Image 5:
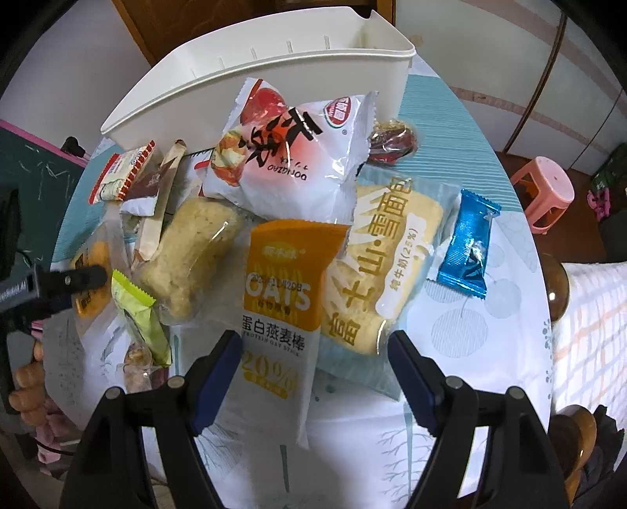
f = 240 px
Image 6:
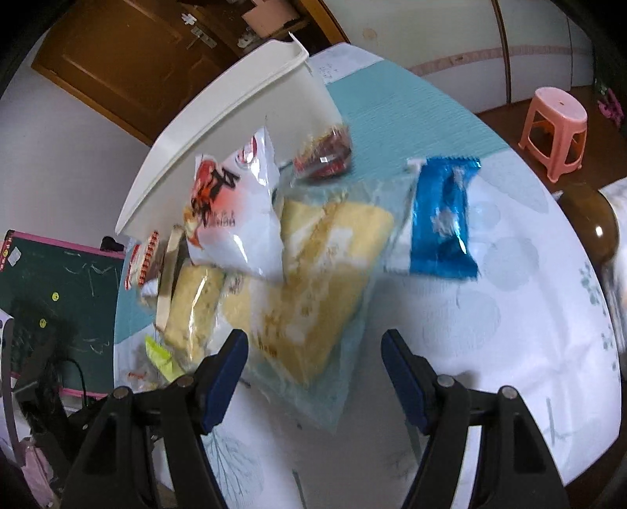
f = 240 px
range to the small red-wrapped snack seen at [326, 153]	0.156 m
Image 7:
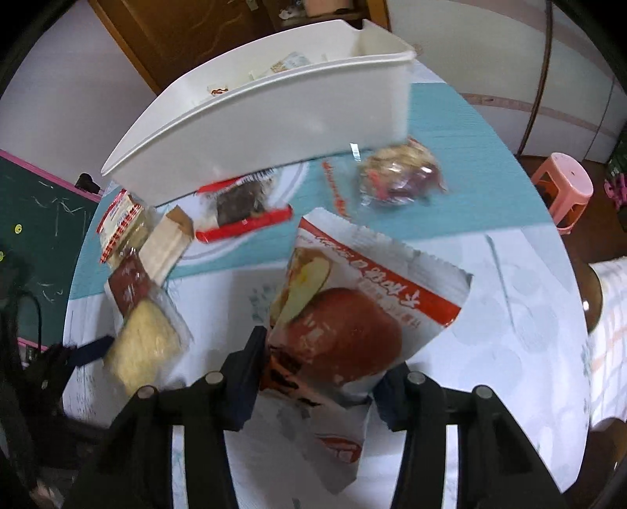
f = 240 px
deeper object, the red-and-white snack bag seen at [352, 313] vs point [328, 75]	point [328, 75]
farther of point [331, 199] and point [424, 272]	point [331, 199]
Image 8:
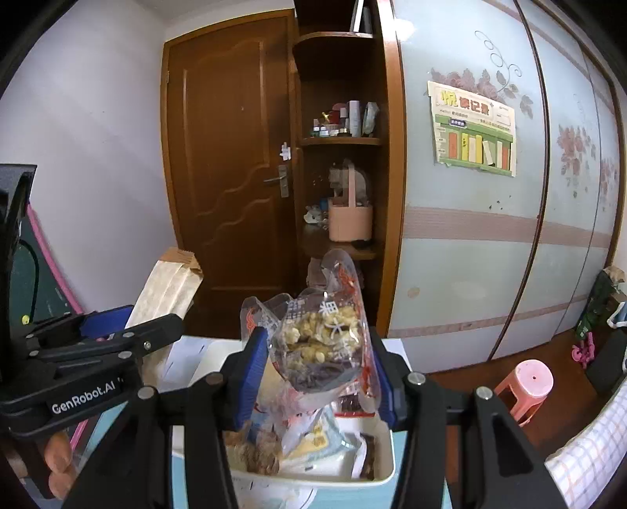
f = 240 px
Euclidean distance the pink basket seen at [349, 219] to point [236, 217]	0.823 m
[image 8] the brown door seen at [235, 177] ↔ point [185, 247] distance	0.643 m
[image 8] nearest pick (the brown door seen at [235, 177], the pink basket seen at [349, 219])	the pink basket
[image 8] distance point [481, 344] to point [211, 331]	1.725 m
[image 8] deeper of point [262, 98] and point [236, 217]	point [236, 217]
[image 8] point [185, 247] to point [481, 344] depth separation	0.482 m
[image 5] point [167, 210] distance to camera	0.195 m
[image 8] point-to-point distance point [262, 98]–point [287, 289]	1.271 m
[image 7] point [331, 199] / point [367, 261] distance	0.092 m
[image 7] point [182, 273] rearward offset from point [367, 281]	0.095 m
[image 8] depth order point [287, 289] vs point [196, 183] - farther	point [287, 289]
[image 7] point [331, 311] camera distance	0.077 m
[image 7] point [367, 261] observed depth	0.084 m
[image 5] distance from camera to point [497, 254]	0.145 m
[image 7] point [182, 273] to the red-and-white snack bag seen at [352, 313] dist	0.156 m
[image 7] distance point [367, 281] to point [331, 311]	0.016 m
